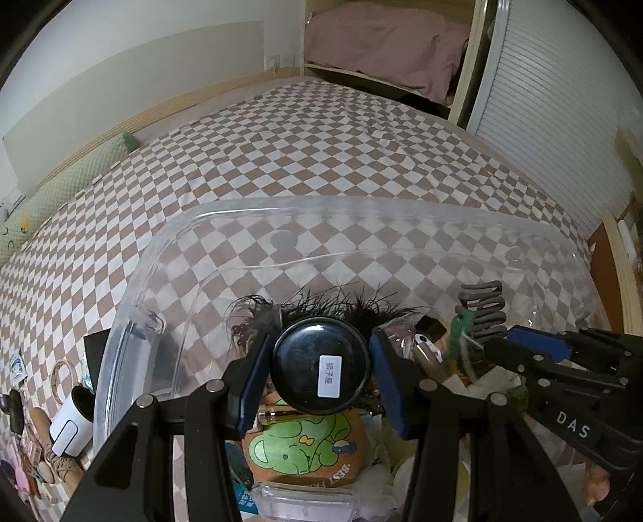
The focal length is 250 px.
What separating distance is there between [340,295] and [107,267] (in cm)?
45.2

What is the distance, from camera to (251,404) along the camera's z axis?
76 millimetres

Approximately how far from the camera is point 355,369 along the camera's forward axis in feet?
0.347

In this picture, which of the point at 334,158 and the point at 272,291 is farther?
the point at 334,158

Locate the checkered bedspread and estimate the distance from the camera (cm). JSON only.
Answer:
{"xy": [281, 141], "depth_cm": 57.7}

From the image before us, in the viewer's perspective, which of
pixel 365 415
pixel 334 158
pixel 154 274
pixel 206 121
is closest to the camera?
pixel 154 274

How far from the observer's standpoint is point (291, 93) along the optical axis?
79.0 centimetres

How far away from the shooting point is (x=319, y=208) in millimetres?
155

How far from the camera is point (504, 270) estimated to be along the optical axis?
0.652ft

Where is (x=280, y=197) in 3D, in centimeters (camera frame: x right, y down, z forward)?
(-2.6, -5.2, 15.9)

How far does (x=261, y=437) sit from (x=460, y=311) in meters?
0.214

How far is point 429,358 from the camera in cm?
20.2

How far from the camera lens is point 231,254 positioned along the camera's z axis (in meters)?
0.175

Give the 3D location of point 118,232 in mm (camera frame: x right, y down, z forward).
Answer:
(-439, -95, 404)

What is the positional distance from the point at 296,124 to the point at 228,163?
0.261 metres

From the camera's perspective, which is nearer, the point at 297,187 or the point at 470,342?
the point at 470,342

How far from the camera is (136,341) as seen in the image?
0.116 m

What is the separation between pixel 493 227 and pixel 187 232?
0.229 metres
